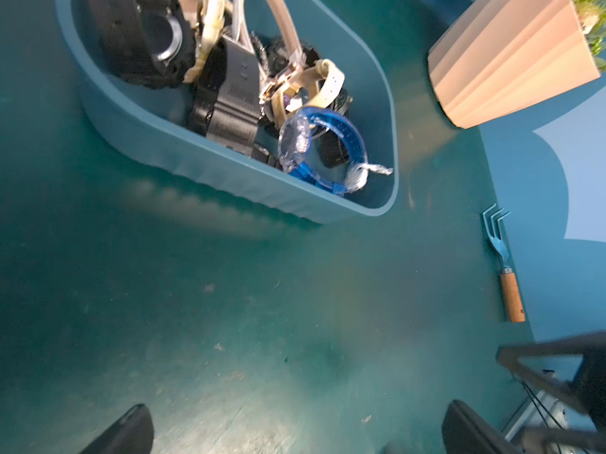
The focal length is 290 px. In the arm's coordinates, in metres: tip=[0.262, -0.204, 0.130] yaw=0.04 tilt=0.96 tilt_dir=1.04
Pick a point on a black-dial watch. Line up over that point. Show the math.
Black-dial watch: pixel (134, 12)
Where the gripper would land: (185, 367)
Gap right in the picture ≈ -0.063 m
Gap up in the picture ≈ 0.164 m
Picture right, in the arm's axes = (cos(yaw), sin(yaw)) = (cos(0.04), sin(0.04)) = (0.999, 0.040)
Picture up, in the arm's axes = (-sin(yaw), cos(yaw)) = (-0.040, 0.999)
Move = gap right × picture right + gap up × picture up = -0.063 × (0.999, 0.040) + 0.164 × (-0.040, 0.999) = (-0.069, 0.161) m
New position = tip + move = (0.262, -0.204) + (-0.069, 0.161) = (0.193, -0.043) m
Length of the move = √((-0.069)² + 0.161²) = 0.175 m
Lined up already (within 0.02 m)? 0.175 ≥ 0.02, so no
